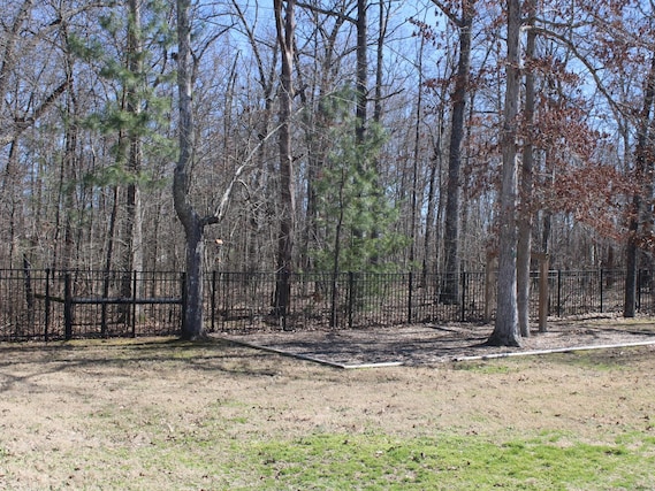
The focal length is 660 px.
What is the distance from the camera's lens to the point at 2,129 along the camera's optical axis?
1670 centimetres

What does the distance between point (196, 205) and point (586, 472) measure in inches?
656

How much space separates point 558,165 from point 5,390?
1050 cm

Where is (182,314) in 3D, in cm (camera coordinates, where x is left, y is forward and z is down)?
(293, 1347, 140)

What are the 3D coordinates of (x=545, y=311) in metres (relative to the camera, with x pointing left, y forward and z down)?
(-4.95, 15.00, 1.49)

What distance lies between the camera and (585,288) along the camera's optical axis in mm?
19740

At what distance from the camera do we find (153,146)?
13.2 meters

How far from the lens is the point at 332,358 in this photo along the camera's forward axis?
36.6 feet

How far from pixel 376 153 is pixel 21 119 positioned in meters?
8.83

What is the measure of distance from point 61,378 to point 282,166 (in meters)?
8.99

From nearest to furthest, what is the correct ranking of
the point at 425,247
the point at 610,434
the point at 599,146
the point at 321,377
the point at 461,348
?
the point at 610,434
the point at 321,377
the point at 461,348
the point at 599,146
the point at 425,247

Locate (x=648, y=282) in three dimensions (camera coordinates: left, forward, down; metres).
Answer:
(-10.51, 21.48, 1.20)

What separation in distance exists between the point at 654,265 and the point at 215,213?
84.0 feet

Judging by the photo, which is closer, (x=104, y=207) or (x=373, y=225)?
(x=373, y=225)

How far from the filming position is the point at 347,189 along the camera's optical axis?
15838mm

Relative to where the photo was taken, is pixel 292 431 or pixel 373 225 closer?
pixel 292 431

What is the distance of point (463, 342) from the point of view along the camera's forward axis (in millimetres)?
13362

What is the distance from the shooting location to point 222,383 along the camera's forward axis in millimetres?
9062

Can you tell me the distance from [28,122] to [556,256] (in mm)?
26324

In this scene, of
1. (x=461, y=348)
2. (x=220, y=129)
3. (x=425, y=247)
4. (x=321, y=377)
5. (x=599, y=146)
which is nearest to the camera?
(x=321, y=377)

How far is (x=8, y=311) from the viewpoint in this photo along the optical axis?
44.3 feet

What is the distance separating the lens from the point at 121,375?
954cm

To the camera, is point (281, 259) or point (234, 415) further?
point (281, 259)
